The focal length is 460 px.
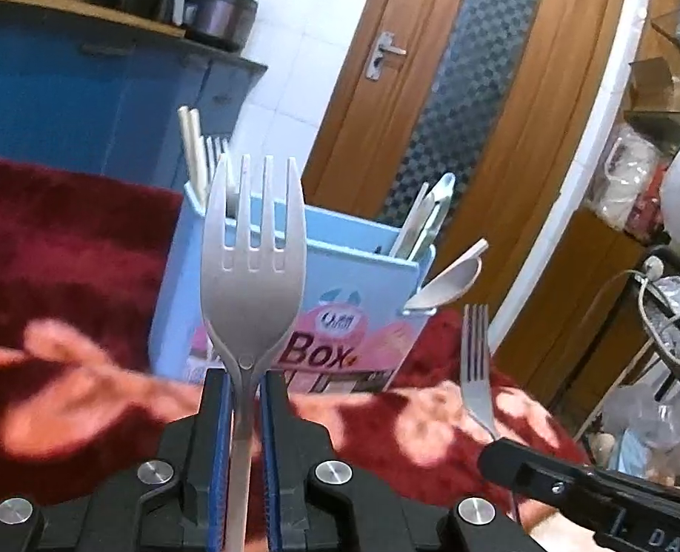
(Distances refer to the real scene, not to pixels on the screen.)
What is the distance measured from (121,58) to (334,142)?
900 millimetres

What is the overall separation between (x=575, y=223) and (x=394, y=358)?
129.0 cm

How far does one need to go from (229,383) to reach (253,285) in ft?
0.088

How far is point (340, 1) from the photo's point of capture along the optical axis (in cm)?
138.6

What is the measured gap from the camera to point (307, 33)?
1.438 meters

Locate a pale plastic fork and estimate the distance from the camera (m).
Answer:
(252, 269), 0.122 m

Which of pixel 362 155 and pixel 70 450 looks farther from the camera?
pixel 362 155

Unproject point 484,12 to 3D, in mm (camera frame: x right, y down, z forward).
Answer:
(543, -888, 1341)

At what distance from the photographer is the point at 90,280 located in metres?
0.302

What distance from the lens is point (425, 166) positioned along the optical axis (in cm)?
155.4

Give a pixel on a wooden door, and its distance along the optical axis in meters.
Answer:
[475, 69], 1.418 meters

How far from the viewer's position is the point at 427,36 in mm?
1396

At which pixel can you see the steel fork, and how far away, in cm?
(476,358), 20.7 cm

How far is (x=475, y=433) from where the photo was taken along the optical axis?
13.45 inches

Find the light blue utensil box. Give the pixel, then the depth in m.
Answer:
(334, 269), 0.265 m

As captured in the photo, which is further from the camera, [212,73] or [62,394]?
[212,73]

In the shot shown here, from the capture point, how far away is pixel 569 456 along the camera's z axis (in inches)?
14.31

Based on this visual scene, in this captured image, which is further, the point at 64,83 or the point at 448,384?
the point at 64,83

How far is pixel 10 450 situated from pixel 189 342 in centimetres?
12.1

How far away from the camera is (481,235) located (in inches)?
62.97

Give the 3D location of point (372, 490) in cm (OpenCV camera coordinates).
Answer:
(0.7, 3.9, 7.7)
